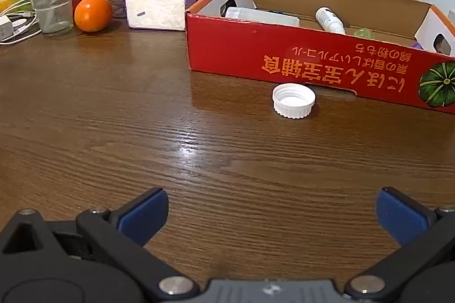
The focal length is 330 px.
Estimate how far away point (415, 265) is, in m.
0.066
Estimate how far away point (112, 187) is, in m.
0.223
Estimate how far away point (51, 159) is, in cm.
23.6
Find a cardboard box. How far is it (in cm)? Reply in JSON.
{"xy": [400, 67], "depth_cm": 32.0}
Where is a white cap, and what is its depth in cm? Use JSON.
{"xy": [293, 100], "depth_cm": 31.7}
